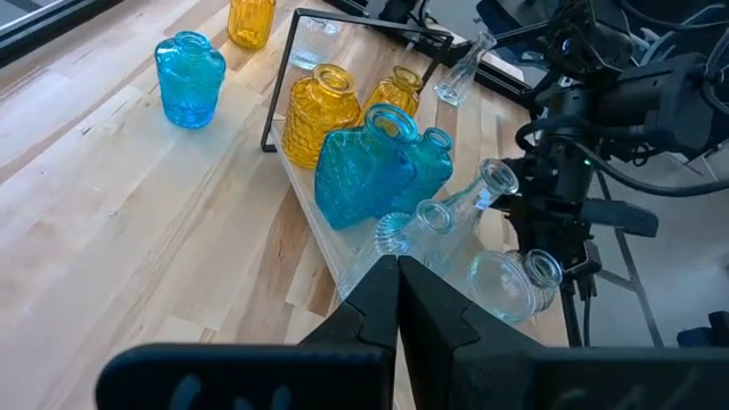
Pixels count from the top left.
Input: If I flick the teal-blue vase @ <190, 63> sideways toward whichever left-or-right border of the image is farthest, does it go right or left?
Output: right
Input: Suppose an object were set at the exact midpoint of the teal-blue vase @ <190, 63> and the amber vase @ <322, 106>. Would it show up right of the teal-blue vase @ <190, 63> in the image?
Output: yes
